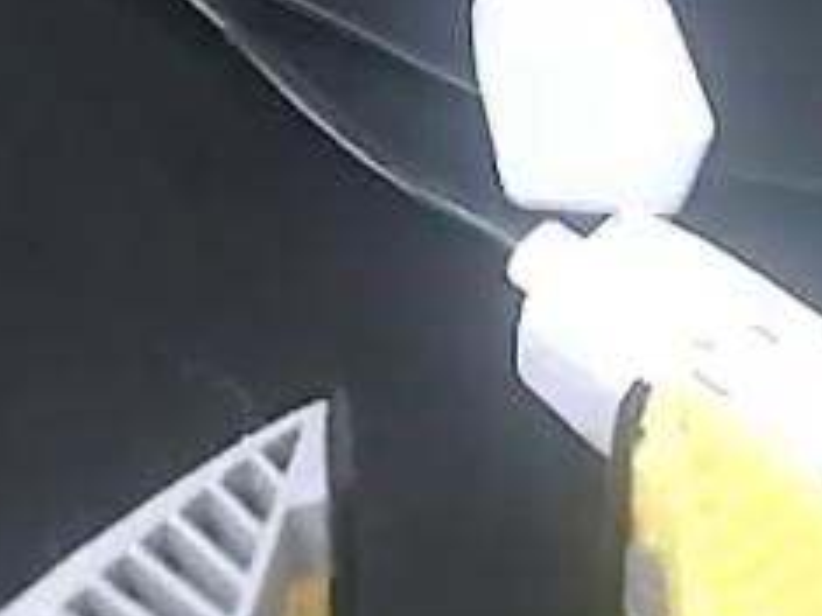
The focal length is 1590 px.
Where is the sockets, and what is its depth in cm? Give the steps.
Position in the image: (589, 68)
Opposite edges: (473, 73), (697, 73)
Size in the image = 697 - 473 = 224 px
True size ~ 3.4 cm
Depth = focal length * true size / size in the image = 1590 * 3.4 / 224 = 24.1 cm
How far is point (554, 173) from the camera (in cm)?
23.3
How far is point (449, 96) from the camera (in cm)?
25.7
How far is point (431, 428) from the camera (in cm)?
21.9
